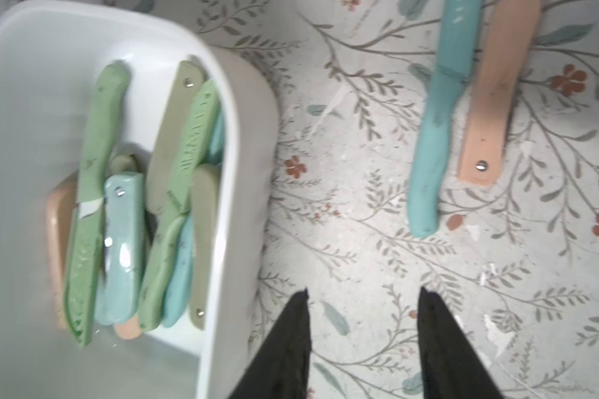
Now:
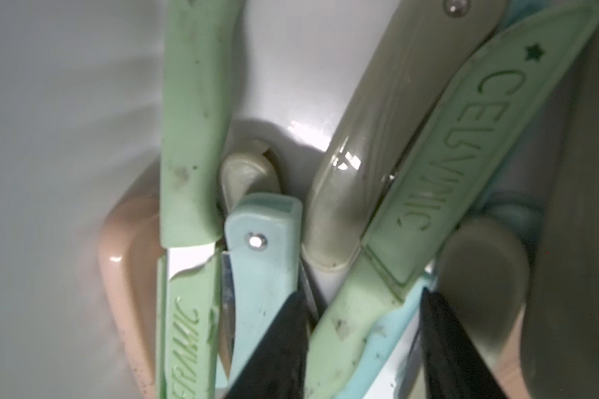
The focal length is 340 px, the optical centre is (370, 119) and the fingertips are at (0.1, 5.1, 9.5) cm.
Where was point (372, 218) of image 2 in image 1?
[169, 174]
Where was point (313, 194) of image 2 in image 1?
[148, 170]
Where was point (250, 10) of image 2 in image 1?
[127, 97]
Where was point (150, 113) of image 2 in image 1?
[80, 141]
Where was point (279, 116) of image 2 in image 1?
[138, 140]
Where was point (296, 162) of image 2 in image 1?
[143, 159]
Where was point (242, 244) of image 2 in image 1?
[113, 194]
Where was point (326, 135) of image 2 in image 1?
[152, 144]
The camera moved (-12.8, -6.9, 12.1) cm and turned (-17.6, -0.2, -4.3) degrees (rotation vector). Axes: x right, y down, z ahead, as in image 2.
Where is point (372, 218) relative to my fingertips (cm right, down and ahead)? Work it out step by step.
Match in image 1: (169, 174)
Lens distortion: small
Corrected for the turn = (169, 174) rotated by (17.6, 0.2, 4.3) degrees = (170, 53)
Shift in x = 170 − 372 = -202 px
Pixels from centre = 170 − 370 = -200 px
Depth = (focal length × move right − pixels from centre × move ahead) / shift = (340 × (-12.8) − (-200) × 12.1) / (-202) = (-4352 − (-2420)) / (-202) = -1932 / (-202) = 9.6 cm
Right of the camera ≈ 0.1 cm
Down from the camera ≈ 2.6 cm
Offset = (right, down, depth) − fingertips = (0.1, 2.6, 9.6) − (0.1, 5.1, 9.5) = (0.0, -2.5, 0.1) cm
If I closed now, would that point be between the fingertips? no
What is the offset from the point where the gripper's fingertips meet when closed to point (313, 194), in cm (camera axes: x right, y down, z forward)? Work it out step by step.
Match in image 1: (148, 170)
Lens distortion: small
Corrected for the turn = (148, 170) rotated by (17.6, 0.2, 4.3) degrees = (148, 48)
Shift in x = 148 − 313 = -165 px
Pixels from centre = 148 − 370 = -222 px
Depth = (focal length × move right − pixels from centre × move ahead) / shift = (340 × (-12.8) − (-222) × 12.1) / (-165) = (-4352 − (-2686.2)) / (-165) = -1665.8 / (-165) = 10.1 cm
Right of the camera = (x − centre x) × depth / focal length = (313 − 370) × 10.1 / 340 = -1.7 cm
Down from the camera = (y − centre y) × depth / focal length = (194 − 119) × 10.1 / 340 = 2.2 cm
Offset = (right, down, depth) − fingertips = (-1.7, 2.2, 10.1) − (0.1, 5.1, 9.5) = (-1.8, -2.9, 0.6) cm
If I closed now, would that point be between the fingertips? no
